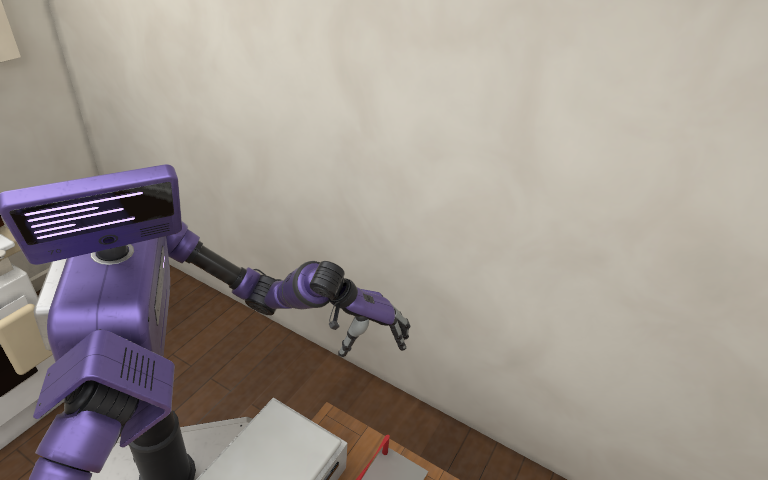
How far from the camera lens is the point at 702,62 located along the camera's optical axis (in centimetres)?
133.9

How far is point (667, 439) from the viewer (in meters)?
2.00

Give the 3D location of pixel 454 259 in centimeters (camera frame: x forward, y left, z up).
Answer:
(210.2, -28.4, -7.9)

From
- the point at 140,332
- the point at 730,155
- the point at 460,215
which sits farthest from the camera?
the point at 460,215

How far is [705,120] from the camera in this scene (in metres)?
1.40

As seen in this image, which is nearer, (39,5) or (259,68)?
(259,68)

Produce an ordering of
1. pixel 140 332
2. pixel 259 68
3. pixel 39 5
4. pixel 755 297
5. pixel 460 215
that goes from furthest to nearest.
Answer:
1. pixel 39 5
2. pixel 259 68
3. pixel 460 215
4. pixel 755 297
5. pixel 140 332

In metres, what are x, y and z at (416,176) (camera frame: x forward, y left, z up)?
(1.993, -0.124, 0.243)

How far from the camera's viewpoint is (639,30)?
137.5 centimetres

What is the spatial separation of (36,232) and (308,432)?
0.88 metres

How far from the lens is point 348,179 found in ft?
7.17

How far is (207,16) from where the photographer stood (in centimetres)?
213.9

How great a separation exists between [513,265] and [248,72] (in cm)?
133.6

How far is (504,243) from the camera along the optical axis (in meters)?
1.94

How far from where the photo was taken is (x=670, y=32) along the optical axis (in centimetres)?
134.2

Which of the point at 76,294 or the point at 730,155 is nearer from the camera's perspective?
the point at 76,294

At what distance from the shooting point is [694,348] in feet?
5.74

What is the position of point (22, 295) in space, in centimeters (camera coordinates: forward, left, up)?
(214.2, 148.5, -22.8)

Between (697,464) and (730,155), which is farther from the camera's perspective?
(697,464)

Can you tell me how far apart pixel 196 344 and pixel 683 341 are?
2.34 m

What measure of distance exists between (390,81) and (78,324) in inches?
48.49

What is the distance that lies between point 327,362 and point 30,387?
1.37 metres

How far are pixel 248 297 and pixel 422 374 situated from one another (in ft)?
3.61
